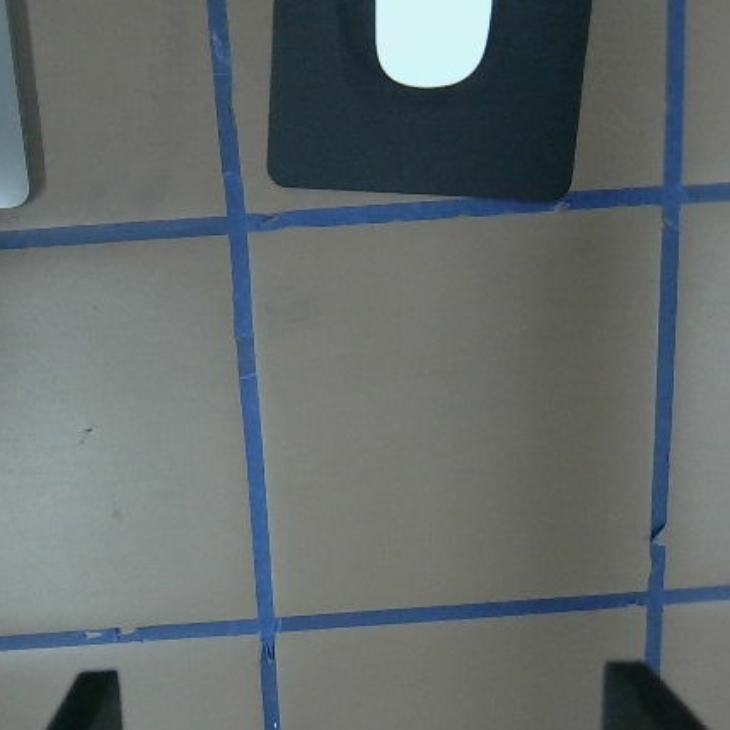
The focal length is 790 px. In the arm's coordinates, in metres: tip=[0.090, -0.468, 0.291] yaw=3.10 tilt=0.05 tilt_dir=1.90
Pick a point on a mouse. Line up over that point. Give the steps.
Mouse: pixel (432, 33)
Spot straight below the gripper: (311, 418)
Error right in the image ≈ 0.064 m
Error up in the image ≈ 0.201 m
Image right, in the arm's axes = (cos(yaw), sin(yaw)) = (cos(3.10), sin(3.10)) = (-0.999, 0.042)
Image up, in the arm's axes = (-sin(yaw), cos(yaw)) = (-0.042, -0.999)
Move = error right · image right + error up · image up = 0.064 · (-0.999, 0.042) + 0.201 · (-0.042, -0.999) = (-0.072, -0.198) m
Target = tip + move = (0.090, -0.468) + (-0.072, -0.198) = (0.018, -0.666) m
Length of the move = √((-0.072)² + (-0.198)²) = 0.211 m
Already lined up (within 0.02 m)? 0.211 ≥ 0.02, so no
